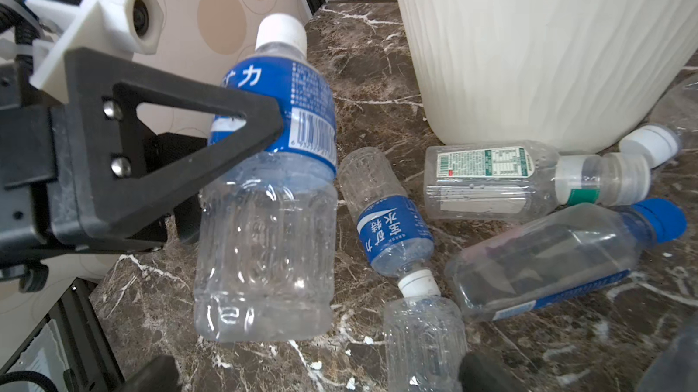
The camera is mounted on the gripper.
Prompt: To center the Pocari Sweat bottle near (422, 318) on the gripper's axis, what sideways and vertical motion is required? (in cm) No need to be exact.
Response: Right by 8 cm, down by 9 cm

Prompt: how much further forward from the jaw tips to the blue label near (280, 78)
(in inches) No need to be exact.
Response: Roughly 3 in

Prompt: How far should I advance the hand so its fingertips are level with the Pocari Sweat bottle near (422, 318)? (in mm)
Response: Roughly 100 mm

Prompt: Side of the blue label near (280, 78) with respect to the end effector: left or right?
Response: Left

